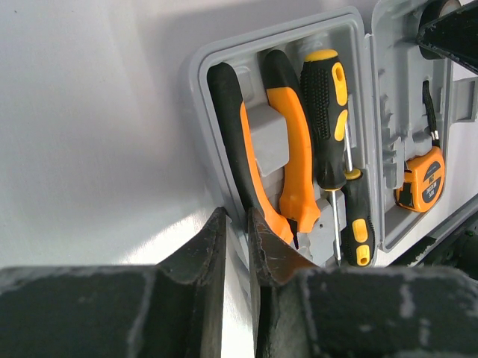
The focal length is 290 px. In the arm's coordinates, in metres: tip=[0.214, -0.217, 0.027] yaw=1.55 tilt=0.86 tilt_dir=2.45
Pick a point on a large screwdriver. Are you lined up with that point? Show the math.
Large screwdriver: pixel (323, 76)
Going straight down, the gripper lands at: (236, 215)
Offset right in the picture ~ 0.047 m
Offset up in the picture ~ 0.070 m
Picture right, in the arm's axes = (cos(yaw), sin(yaw)) = (cos(1.55), sin(1.55)) = (0.021, 1.000)
Picture up, in the arm's axes = (-sin(yaw), cos(yaw)) = (-1.000, 0.021)
Move = offset right * picture right + offset up * picture up = 0.047 * (0.021, 1.000) + 0.070 * (-1.000, 0.021) = (-0.069, 0.048) m
New position = tip + move = (0.214, -0.217) + (-0.069, 0.048) = (0.145, -0.169) m
Length of the move = sqrt((-0.069)**2 + 0.048**2) = 0.084 m
Lined up (within 0.02 m)? 0.084 >= 0.02, so no
